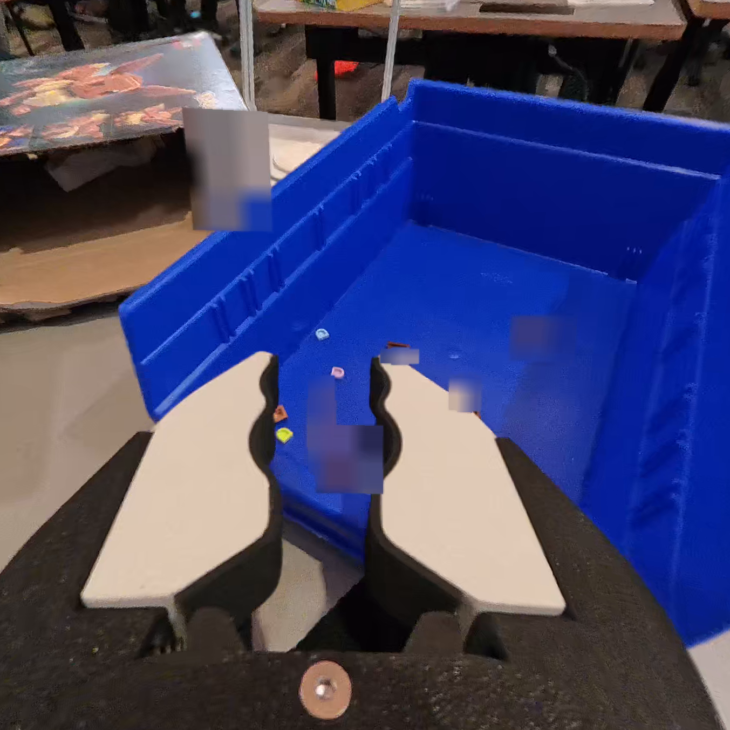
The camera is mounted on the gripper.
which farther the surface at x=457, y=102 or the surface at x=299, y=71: The surface at x=299, y=71.
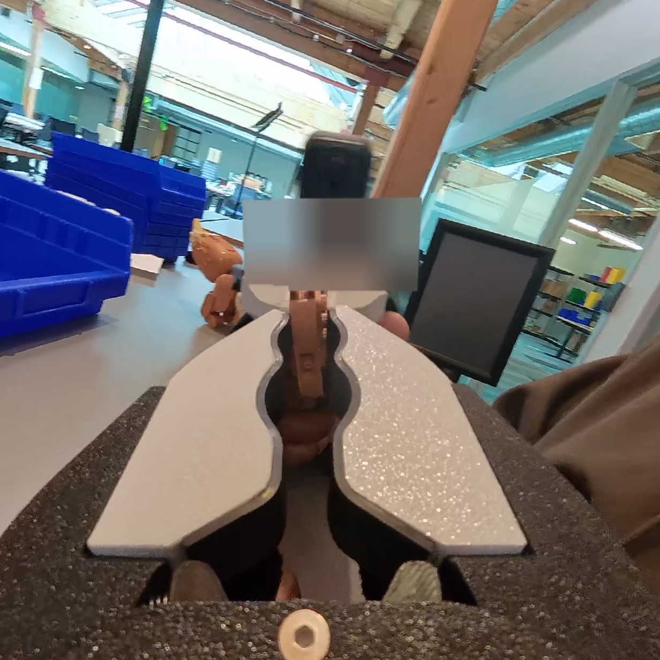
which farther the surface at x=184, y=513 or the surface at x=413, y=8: The surface at x=413, y=8.
